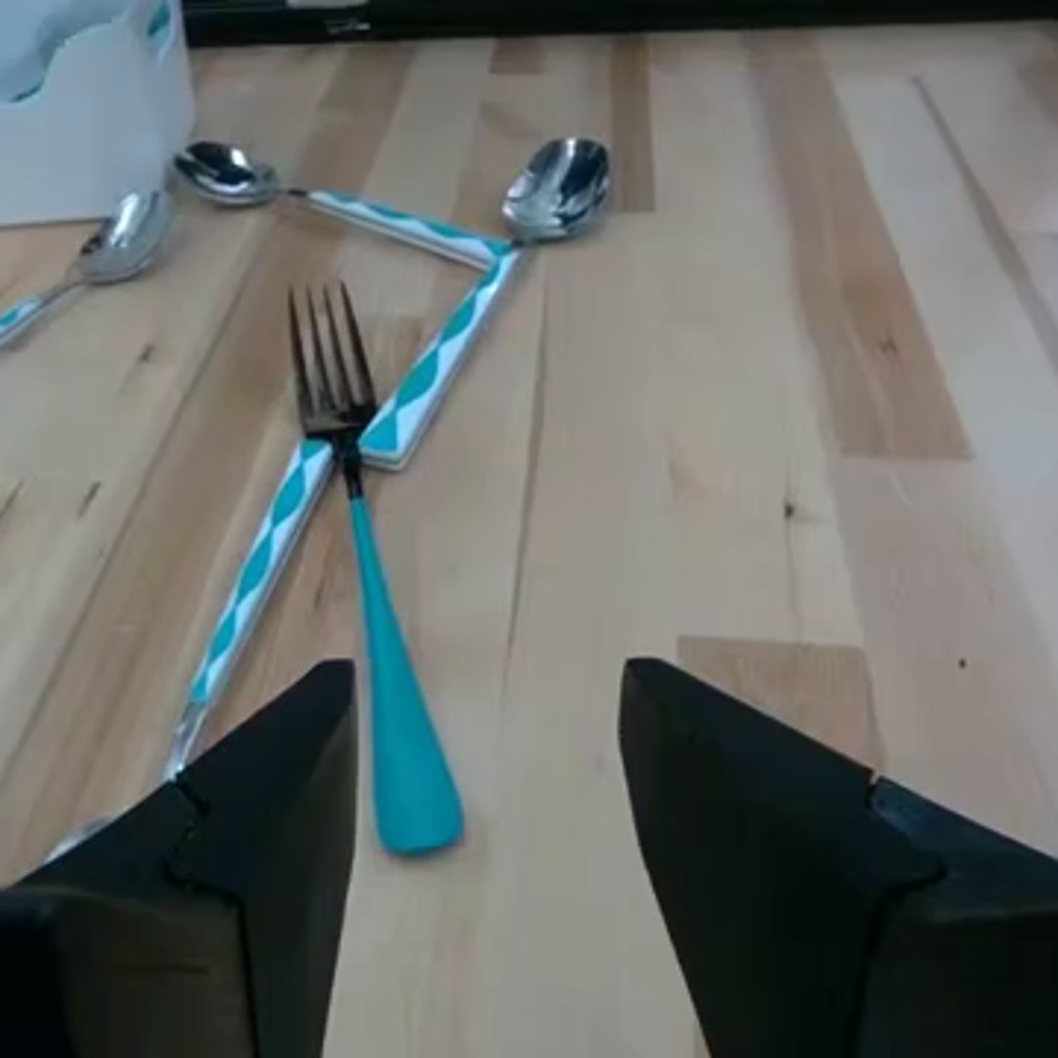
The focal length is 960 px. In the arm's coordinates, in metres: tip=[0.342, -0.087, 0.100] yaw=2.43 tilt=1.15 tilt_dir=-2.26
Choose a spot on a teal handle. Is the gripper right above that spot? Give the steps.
Teal handle: at (415, 794)
Where the gripper would land: (485, 1034)
Error right in the picture ≈ -0.014 m
Error up in the picture ≈ 0.051 m
Picture right, in the arm's axes = (cos(yaw), sin(yaw)) = (cos(2.43), sin(2.43)) = (-0.757, 0.653)
Picture up, in the arm's axes = (-sin(yaw), cos(yaw)) = (-0.653, -0.757)
Move = error right × picture right + error up × picture up = -0.014 × (-0.757, 0.653) + 0.051 × (-0.653, -0.757) = (-0.023, -0.048) m
Target = tip + move = (0.342, -0.087) + (-0.023, -0.048) = (0.319, -0.135) m
Length of the move = √((-0.023)² + (-0.048)²) = 0.053 m
Lined up (within 0.02 m)? 0.053 ≥ 0.02, so no
